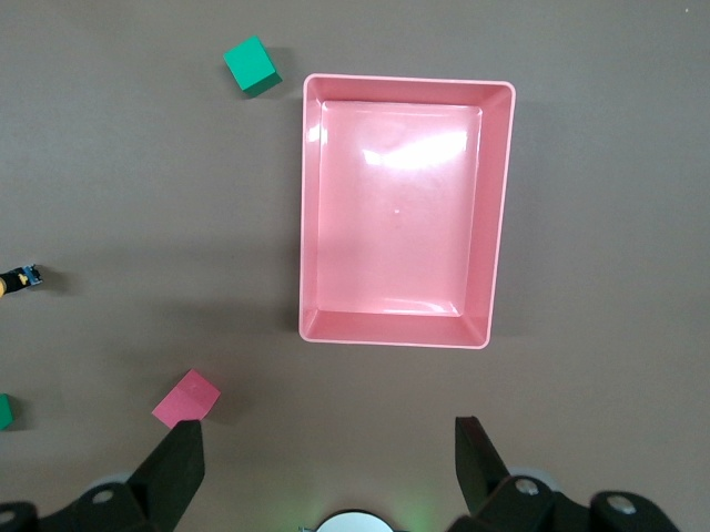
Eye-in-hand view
Input: What depth does the camera see point (22, 65) at in centimetres? Just the number.
Output: 57.4
Input: Give the depth of the tray located at (396, 331) relative to the camera. In centimetres, please. Just the number.
Output: 57.8
Input: What is the distance between the tray located at (396, 331) and point (551, 136), measured point to point in centimetres? Just the number.
Output: 34.1
Input: Between point (211, 417) and point (276, 490), how far is it in centimetres? Just the number.
Output: 16.6
Input: What's the camera depth reading for point (551, 136) in centimetres? Just the number.
Output: 58.3
Input: From this vantage point, how far off is point (227, 345) in centimetres? Just the number.
Output: 65.4
Input: How much distance separates the camera from point (675, 425) in centimetres? Just the number.
Output: 66.7
